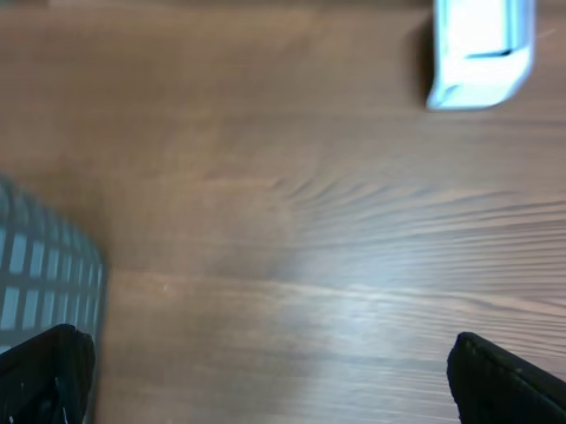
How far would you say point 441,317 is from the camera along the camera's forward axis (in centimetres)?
41.0

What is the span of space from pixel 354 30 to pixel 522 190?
285mm

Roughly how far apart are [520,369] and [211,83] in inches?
18.77

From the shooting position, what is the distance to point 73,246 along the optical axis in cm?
33.0

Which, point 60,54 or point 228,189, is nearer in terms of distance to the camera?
point 228,189

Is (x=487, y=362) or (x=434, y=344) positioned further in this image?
(x=434, y=344)

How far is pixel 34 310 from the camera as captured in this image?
0.263 m

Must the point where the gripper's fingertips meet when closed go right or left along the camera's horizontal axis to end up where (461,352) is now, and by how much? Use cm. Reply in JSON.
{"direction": "right", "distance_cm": 4.7}

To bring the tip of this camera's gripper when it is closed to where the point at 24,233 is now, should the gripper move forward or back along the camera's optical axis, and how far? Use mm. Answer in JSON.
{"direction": "forward", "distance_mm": 158}

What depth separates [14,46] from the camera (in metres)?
0.507

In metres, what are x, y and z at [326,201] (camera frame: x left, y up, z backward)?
(-0.049, 0.012, -0.444)

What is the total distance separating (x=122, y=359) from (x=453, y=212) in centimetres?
40.0

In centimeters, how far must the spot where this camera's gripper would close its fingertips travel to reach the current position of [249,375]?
33.4

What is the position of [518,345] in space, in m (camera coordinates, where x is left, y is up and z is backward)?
(-0.243, -0.138, -0.402)

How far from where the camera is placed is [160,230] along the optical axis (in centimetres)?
43.8

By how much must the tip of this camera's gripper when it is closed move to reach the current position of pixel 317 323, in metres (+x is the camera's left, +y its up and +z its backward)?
(-0.041, -0.085, -0.315)

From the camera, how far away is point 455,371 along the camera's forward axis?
0.095 metres

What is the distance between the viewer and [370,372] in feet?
1.301

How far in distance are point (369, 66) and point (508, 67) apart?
154 millimetres

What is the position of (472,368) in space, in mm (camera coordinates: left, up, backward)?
(-42, -35, -87)

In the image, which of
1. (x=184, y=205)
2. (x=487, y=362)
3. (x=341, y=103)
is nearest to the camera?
(x=487, y=362)

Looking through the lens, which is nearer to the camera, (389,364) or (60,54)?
(389,364)

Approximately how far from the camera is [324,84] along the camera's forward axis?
483 mm

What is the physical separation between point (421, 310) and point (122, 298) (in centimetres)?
32.7

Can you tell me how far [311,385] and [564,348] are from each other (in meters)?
0.262

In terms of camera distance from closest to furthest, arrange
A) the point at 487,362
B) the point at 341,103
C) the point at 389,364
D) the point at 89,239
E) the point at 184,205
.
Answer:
the point at 487,362, the point at 89,239, the point at 389,364, the point at 184,205, the point at 341,103

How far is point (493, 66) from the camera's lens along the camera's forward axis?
41.4 centimetres
